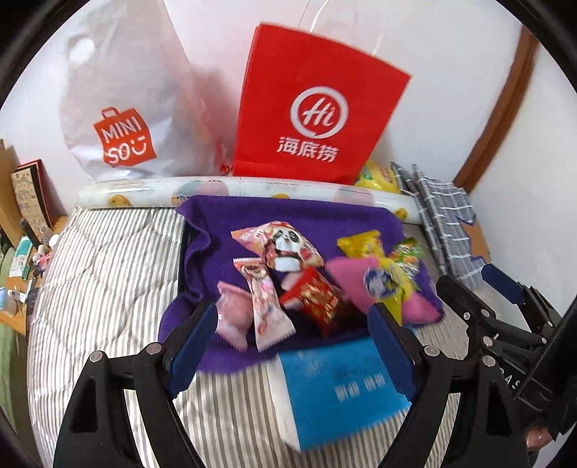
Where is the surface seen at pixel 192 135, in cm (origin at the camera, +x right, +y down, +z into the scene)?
(-14.1, -15.4, 26.0)

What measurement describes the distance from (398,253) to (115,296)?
1.237ft

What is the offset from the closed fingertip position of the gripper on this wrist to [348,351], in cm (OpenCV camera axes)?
(4.8, 5.9, 4.4)

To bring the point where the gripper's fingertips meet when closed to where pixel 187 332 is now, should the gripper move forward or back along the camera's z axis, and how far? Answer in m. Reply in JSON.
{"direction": "back", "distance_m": 0.052}

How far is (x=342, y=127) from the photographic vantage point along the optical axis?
302mm

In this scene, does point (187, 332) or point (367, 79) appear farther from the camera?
point (367, 79)

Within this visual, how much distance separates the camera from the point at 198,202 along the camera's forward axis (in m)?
0.274

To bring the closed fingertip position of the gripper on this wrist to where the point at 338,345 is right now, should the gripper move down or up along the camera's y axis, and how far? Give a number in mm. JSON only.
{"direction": "down", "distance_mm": 55}

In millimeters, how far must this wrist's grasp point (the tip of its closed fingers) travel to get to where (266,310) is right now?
80

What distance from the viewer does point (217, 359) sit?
0.164 meters

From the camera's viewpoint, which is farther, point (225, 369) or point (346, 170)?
point (346, 170)

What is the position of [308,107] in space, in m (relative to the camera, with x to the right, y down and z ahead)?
(0.021, -0.197, 0.273)

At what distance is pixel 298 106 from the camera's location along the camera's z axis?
0.887 feet

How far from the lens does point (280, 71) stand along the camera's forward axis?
8.83 inches

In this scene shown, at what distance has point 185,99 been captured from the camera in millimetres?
215

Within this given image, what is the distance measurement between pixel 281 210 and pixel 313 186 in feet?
0.211

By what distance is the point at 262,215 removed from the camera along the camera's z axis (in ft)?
1.037

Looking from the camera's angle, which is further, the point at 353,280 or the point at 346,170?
the point at 346,170

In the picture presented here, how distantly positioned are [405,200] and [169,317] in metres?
0.449

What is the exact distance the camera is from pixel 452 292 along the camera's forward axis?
0.407 ft

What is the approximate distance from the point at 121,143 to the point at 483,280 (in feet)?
2.376

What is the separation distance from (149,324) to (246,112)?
0.970 ft

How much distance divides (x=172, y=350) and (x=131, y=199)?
282 millimetres

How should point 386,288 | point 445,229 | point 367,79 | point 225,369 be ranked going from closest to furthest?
1. point 225,369
2. point 386,288
3. point 367,79
4. point 445,229

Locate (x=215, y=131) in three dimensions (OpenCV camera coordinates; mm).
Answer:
(-129, -187, 316)

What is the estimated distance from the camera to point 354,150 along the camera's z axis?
13.27 inches

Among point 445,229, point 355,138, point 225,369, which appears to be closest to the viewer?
point 225,369
